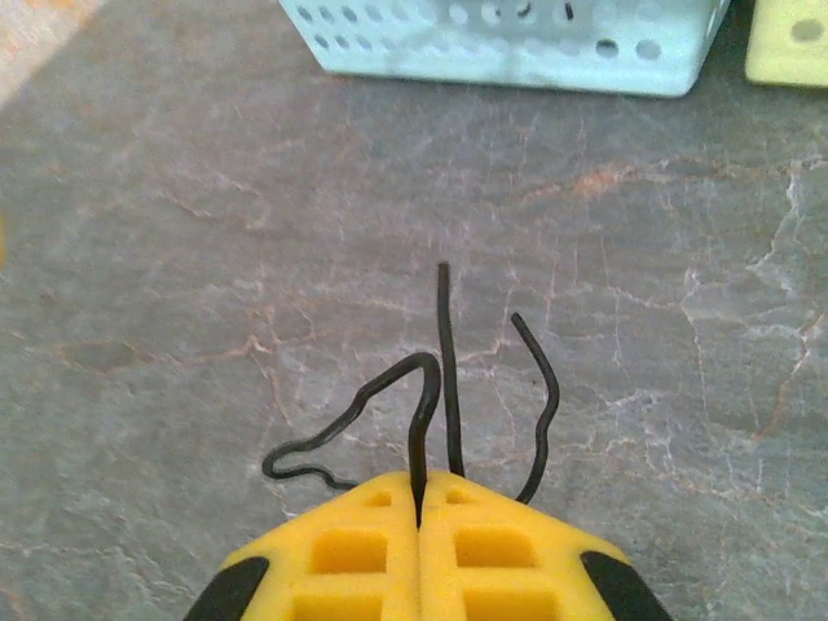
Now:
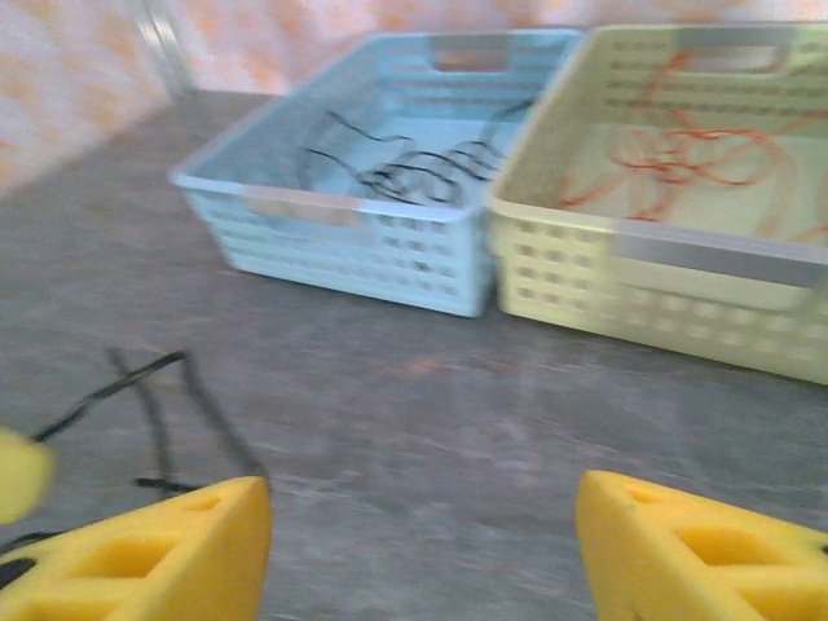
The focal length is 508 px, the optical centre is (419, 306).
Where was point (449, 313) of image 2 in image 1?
[644, 94]
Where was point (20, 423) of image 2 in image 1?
[122, 283]
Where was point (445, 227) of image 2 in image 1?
out of view
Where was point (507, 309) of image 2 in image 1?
[755, 73]
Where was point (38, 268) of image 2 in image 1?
[119, 105]
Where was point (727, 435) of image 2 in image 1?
out of view
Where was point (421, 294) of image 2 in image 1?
[596, 65]
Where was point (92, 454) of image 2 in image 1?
[193, 318]
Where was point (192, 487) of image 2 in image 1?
[302, 358]
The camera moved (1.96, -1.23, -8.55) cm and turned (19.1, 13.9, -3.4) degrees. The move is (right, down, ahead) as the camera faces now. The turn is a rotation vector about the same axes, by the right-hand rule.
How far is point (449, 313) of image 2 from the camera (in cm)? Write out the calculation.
Match in image 1: (644, 94)
Lens distortion: small
Corrected for the turn = (644, 94) rotated by (-19.1, -13.9, 3.4) degrees = (503, 291)
Disparity in x = 503 - 449 = 54 px
Pixels from centre = 503 - 419 = 84 px
Depth = (focal length · move right - pixels from centre · move ahead) / disparity = (508 · 1.96 - 84 · (-8.55)) / 54 = (995.68 - (-718.2)) / 54 = 1713.88 / 54 = 31.7 cm
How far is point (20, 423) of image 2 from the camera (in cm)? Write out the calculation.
Match in image 1: (122, 283)
Lens distortion: small
Corrected for the turn = (122, 283) rotated by (-19.1, -13.9, 3.4) degrees = (-97, 444)
Disparity in x = -97 - 20 = -117 px
Pixels from centre = -97 - 419 = -516 px
Depth = (focal length · move right - pixels from centre · move ahead) / disparity = (508 · 1.96 - (-516) · (-8.55)) / (-117) = (995.68 - 4411.8) / (-117) = -3416.12 / (-117) = 29.2 cm
